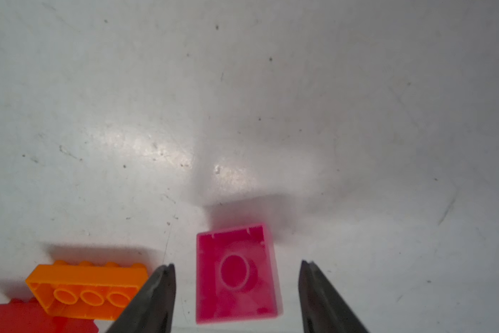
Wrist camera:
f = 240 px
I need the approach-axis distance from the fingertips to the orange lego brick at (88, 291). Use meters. approx. 0.020 meters
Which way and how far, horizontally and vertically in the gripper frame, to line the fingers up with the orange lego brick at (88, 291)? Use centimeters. left: 8.1 centimeters, then down: 3.9 centimeters
